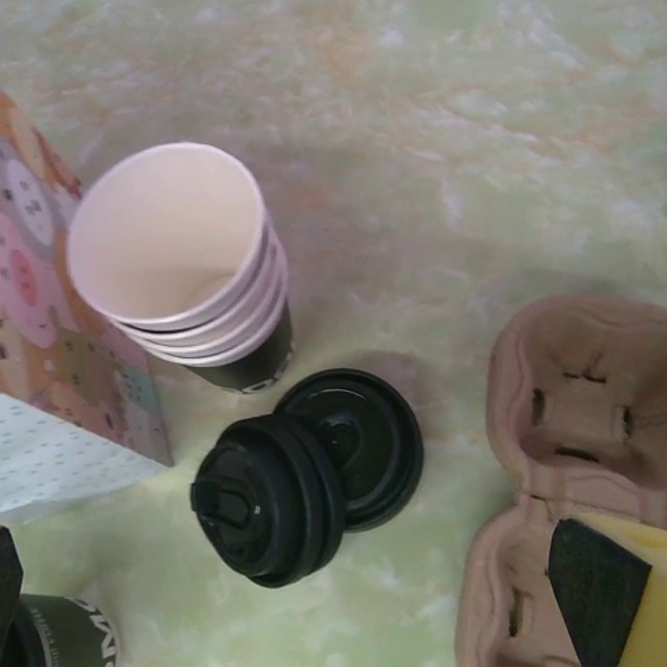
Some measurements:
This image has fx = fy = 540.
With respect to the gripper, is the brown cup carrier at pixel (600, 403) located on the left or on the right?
right
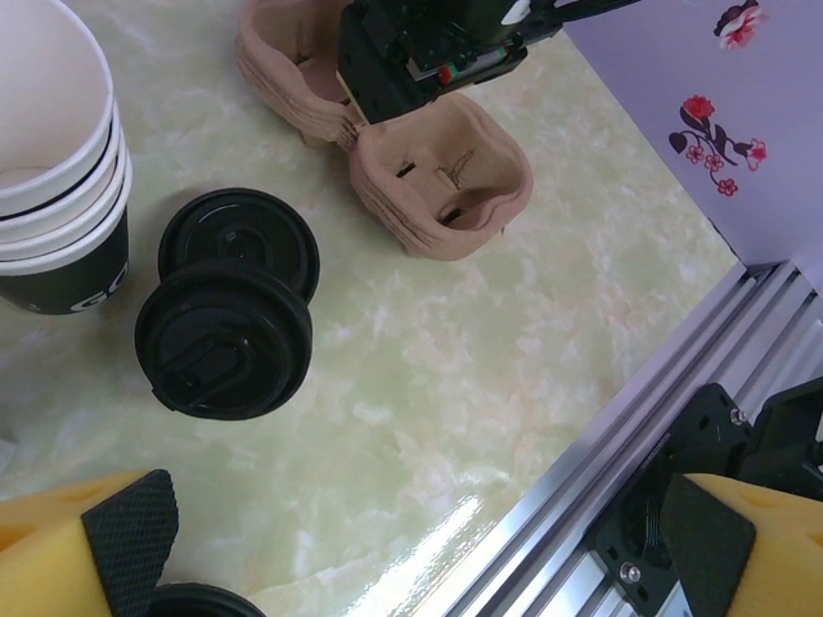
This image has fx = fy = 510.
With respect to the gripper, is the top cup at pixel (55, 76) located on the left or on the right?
left
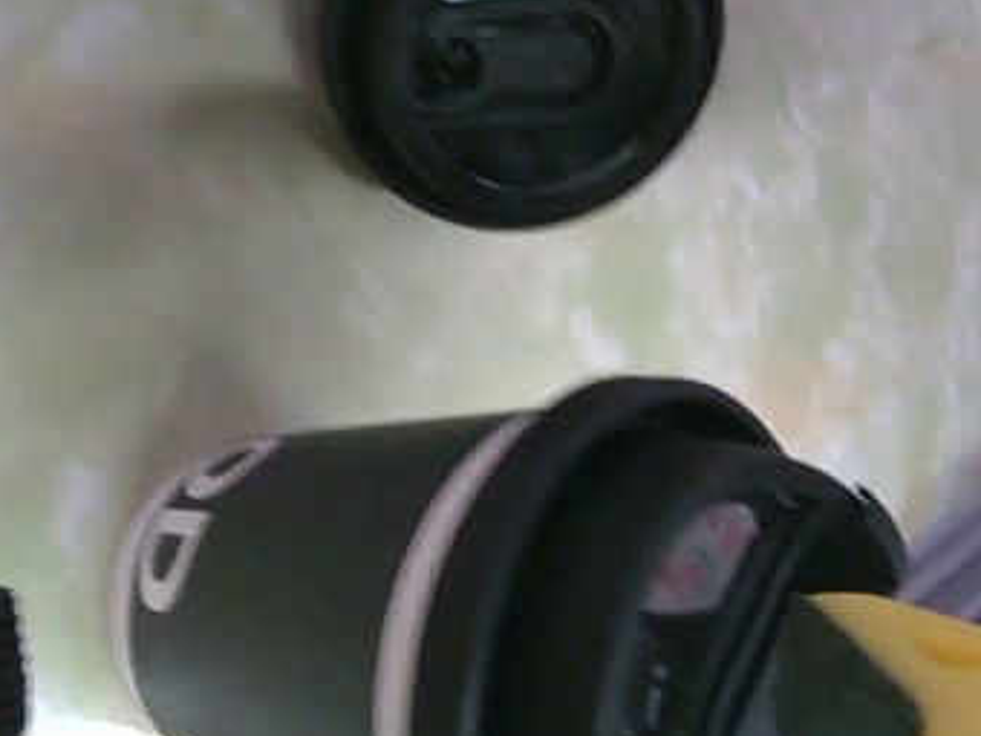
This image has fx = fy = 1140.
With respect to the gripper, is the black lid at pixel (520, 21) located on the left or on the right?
right
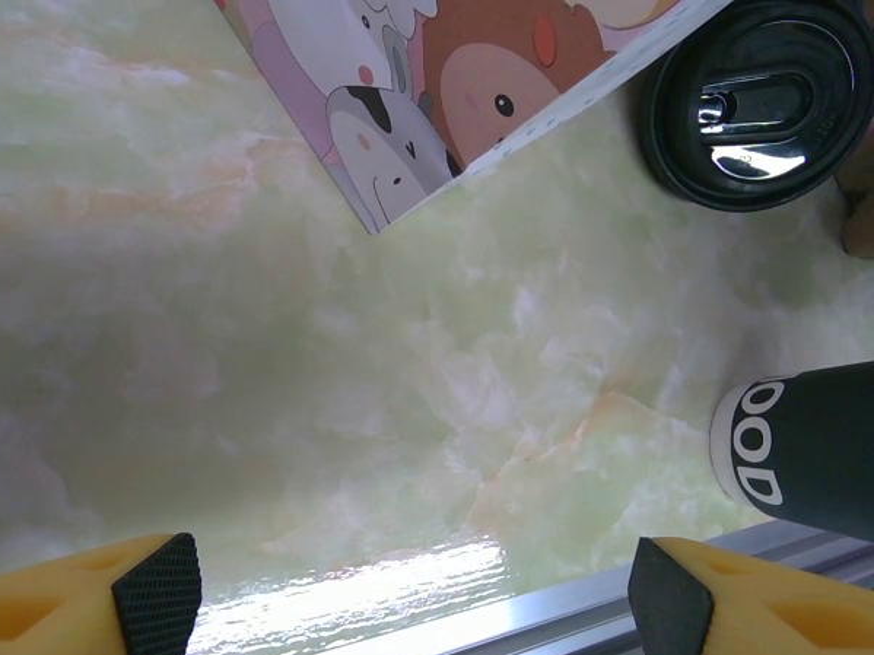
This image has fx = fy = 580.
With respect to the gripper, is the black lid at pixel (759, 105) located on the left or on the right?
right
